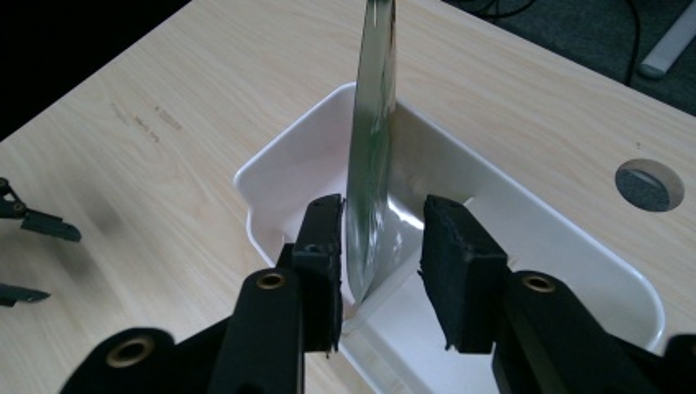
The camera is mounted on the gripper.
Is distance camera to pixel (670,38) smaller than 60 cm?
No

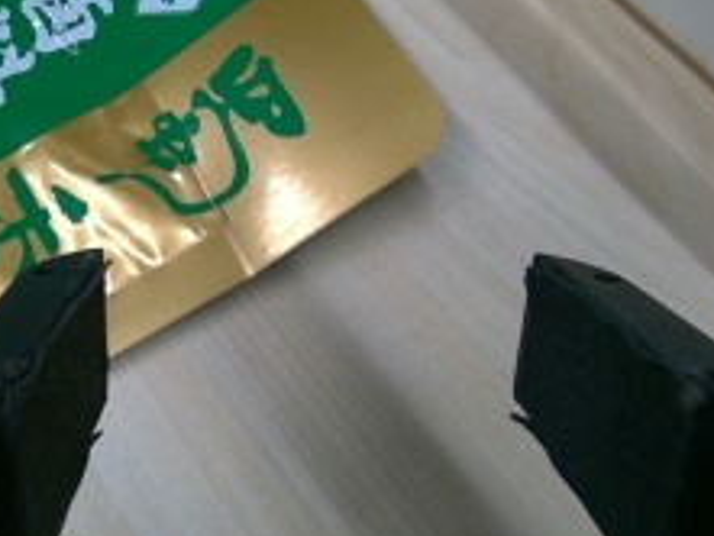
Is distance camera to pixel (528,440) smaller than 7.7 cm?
No

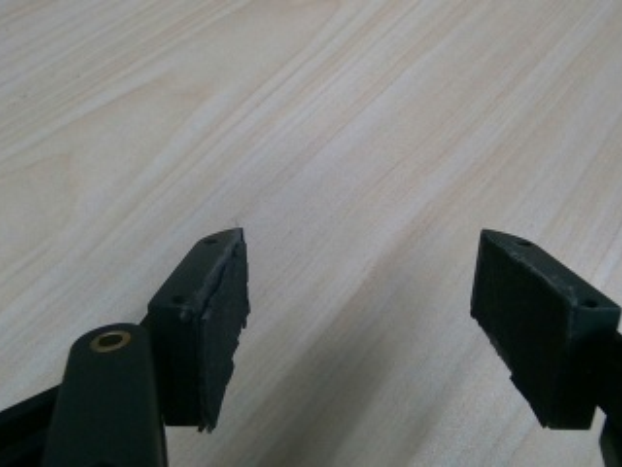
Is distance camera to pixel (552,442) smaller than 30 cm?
Yes

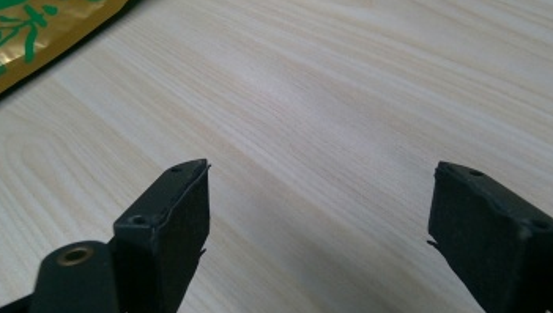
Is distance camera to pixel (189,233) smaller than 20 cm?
Yes

